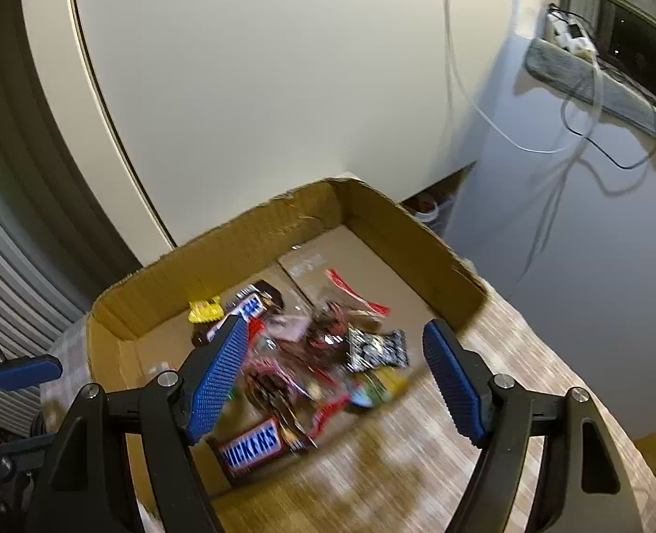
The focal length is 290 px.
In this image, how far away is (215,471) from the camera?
6.22 inches

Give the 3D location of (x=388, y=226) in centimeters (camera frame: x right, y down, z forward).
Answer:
(5.1, -3.3, 24.0)

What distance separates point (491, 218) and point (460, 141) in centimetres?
24.0

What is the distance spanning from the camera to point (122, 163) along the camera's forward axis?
18.7cm

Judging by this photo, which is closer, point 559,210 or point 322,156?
point 322,156

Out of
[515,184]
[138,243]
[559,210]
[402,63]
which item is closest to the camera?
[138,243]

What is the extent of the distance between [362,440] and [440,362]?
0.124 m

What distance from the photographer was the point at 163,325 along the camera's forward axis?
0.744 feet

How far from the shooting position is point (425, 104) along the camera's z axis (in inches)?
14.17

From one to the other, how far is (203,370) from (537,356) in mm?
256

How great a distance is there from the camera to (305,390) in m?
0.171

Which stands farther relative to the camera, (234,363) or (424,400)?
(424,400)

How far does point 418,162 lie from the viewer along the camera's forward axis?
45.3 cm

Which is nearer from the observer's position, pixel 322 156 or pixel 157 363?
pixel 157 363

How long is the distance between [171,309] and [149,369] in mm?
58

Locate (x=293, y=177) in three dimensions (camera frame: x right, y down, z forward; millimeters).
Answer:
(-40, -101, 323)

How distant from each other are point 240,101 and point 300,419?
0.254 meters

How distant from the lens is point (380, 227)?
0.251m

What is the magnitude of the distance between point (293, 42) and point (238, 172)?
0.458 feet

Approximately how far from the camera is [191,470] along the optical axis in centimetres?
4.6

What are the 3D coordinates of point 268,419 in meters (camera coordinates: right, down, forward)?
(-0.034, 0.089, 0.150)

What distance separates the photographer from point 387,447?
0.174m

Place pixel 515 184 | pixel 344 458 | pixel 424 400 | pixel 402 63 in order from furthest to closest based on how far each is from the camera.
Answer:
1. pixel 515 184
2. pixel 402 63
3. pixel 424 400
4. pixel 344 458
